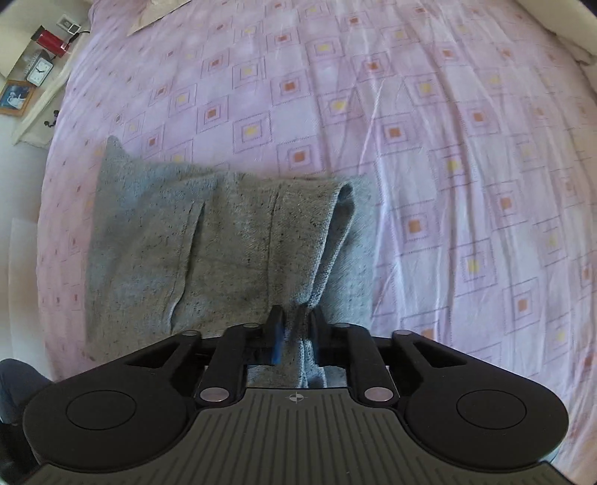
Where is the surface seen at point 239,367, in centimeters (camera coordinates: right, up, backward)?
(-1.6, -3.0, -6.8)

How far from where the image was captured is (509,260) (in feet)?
0.567

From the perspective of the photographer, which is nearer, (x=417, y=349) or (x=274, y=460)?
(x=274, y=460)

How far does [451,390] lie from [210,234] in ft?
0.528

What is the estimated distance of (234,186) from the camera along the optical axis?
0.582ft

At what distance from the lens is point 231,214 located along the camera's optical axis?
17.0cm

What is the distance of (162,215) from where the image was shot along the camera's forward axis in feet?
0.632

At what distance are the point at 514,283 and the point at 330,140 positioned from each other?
197mm

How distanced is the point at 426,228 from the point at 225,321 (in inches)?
6.28

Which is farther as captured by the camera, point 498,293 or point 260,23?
point 260,23

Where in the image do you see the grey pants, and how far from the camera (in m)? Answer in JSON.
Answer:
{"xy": [231, 246], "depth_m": 0.167}

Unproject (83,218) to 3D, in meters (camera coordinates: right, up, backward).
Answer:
(-0.307, 0.050, -0.305)

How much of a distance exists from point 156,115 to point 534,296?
0.440 meters

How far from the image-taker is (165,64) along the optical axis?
0.977 feet

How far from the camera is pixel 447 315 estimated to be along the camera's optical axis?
0.184 m

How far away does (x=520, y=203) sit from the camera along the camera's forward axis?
175mm

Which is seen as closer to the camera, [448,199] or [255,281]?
[255,281]

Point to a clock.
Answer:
(39, 69)

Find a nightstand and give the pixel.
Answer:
[36,97]

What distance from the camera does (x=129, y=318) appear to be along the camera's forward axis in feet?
0.634
